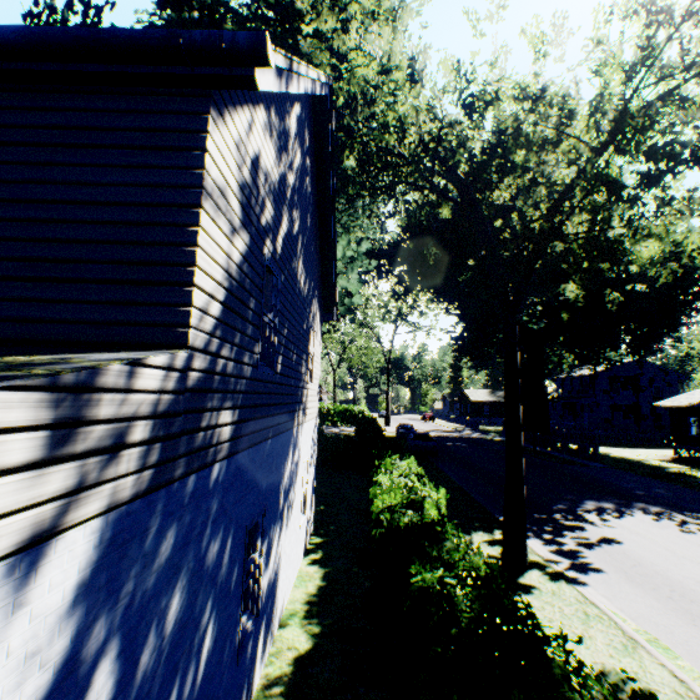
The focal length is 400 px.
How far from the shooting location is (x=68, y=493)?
6.28ft

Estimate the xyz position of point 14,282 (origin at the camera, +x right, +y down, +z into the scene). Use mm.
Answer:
(-2691, -545, 3254)

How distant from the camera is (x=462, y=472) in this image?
2381 cm

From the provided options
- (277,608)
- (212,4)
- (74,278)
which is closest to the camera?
(74,278)

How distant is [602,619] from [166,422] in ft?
29.9

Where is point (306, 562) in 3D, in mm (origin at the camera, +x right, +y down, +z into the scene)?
(-1099, 5379, 10274)

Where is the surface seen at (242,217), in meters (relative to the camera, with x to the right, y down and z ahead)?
(-1.17, -1.46, 4.38)

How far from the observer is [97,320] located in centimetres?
320

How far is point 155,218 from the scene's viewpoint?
3287 mm

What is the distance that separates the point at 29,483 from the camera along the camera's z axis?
169 cm

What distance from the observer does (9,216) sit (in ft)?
10.9

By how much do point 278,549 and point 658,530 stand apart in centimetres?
1373

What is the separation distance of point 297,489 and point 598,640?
6.25m

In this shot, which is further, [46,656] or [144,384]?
[144,384]

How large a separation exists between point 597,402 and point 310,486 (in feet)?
161

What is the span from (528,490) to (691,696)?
1414cm

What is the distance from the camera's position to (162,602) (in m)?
2.90

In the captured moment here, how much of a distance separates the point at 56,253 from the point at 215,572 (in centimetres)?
320

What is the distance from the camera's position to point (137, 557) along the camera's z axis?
254cm

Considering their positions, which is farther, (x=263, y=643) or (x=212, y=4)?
(x=212, y=4)

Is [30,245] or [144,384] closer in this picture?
[144,384]

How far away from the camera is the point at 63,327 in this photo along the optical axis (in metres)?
3.20

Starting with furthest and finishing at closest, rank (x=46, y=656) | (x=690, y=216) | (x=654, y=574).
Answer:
(x=654, y=574) > (x=690, y=216) > (x=46, y=656)
